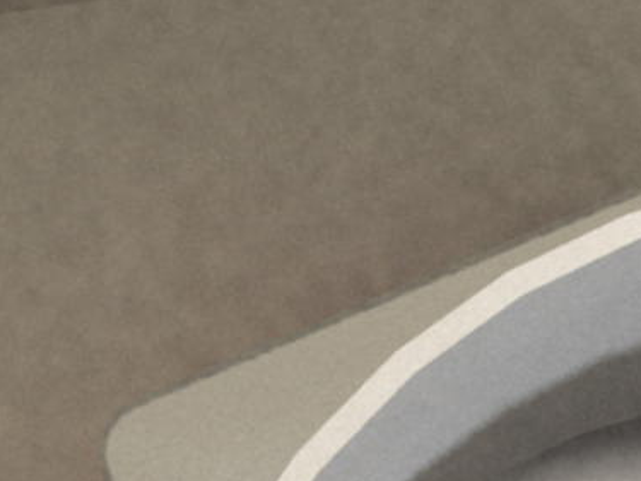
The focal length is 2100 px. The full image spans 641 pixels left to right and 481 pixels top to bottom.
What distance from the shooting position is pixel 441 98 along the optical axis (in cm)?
47.4

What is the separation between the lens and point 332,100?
0.48 metres

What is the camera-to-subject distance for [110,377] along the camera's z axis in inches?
18.68

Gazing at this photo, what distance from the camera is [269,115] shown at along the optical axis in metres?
0.48

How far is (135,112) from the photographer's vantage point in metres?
0.48

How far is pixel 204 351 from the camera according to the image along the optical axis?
473 mm

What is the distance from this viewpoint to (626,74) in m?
0.47

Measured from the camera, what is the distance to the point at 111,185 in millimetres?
480

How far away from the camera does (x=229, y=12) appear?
0.48 m
